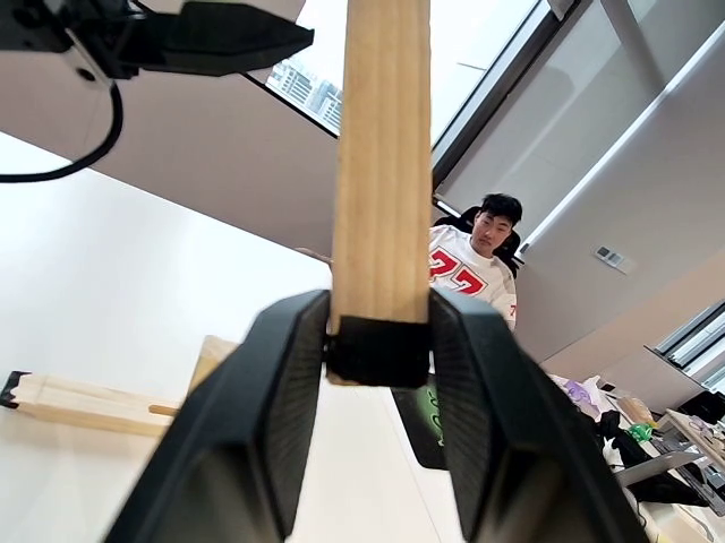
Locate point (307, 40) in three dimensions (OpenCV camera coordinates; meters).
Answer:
(-0.034, -0.135, 0.188)

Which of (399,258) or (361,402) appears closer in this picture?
(399,258)

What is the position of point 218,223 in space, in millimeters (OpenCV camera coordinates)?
(-340, -142, 770)

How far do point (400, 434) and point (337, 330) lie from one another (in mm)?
552

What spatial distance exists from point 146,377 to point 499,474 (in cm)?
44.1

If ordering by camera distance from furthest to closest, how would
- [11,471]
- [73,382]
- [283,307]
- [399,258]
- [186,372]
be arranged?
[186,372] → [73,382] → [11,471] → [399,258] → [283,307]

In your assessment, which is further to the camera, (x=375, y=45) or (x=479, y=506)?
(x=375, y=45)

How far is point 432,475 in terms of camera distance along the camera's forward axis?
0.560 meters

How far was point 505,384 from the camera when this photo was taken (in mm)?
63

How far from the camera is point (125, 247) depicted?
0.532 m

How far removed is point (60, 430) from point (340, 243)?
361 mm

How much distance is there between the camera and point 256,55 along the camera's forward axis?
0.610 feet

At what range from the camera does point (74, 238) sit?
1.590ft

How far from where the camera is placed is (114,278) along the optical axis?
1.552 feet

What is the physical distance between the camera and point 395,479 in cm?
50.5

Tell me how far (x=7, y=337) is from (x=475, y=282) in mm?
1508

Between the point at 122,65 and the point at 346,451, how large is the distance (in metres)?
0.478

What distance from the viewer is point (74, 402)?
0.992ft

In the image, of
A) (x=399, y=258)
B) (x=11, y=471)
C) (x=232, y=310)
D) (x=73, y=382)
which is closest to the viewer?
(x=399, y=258)

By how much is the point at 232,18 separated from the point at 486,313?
206 mm

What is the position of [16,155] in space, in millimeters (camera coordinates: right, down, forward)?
(-562, -209, 538)

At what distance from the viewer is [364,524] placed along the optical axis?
41.7cm
